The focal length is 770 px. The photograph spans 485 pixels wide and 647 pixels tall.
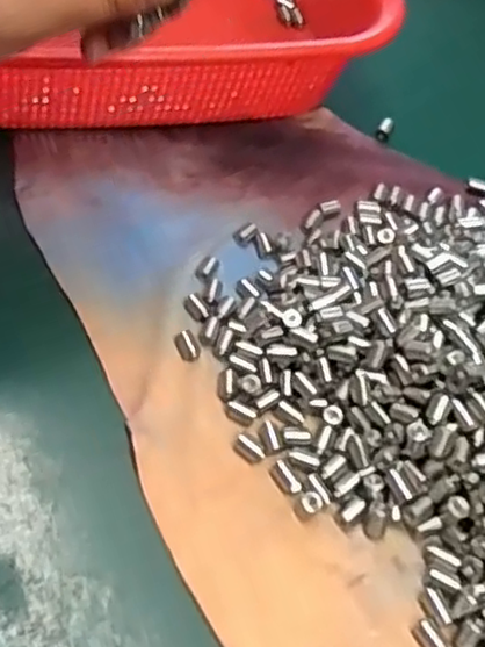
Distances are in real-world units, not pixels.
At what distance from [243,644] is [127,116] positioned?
0.769ft

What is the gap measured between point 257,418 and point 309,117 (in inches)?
7.14

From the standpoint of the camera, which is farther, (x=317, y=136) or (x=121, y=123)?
(x=317, y=136)

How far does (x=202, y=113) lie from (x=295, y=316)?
120mm

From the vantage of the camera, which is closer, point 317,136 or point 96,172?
point 96,172

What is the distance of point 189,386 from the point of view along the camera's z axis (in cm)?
33.6

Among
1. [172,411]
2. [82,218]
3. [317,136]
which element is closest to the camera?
[172,411]

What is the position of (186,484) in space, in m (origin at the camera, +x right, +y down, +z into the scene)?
(-0.024, 0.060, 0.317)

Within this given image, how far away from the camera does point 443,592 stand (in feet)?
1.054

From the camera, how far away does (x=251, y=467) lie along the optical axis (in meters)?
0.330

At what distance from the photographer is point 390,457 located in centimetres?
33.4

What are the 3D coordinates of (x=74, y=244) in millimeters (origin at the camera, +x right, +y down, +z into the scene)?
(-79, -37, 355)

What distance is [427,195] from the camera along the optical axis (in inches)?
16.48

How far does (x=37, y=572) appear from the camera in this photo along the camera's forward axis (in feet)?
0.953

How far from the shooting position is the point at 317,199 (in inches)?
15.86

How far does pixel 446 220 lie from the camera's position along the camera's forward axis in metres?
0.406

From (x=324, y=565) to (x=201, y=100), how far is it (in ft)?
0.704

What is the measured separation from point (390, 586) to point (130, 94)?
0.234 metres

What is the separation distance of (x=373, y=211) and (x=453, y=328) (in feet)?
0.272

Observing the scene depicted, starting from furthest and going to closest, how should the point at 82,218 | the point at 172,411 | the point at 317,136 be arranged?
the point at 317,136, the point at 82,218, the point at 172,411

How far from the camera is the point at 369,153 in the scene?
43.0 cm

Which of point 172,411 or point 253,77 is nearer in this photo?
point 172,411

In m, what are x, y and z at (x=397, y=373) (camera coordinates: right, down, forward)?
(0.061, 0.017, 0.341)
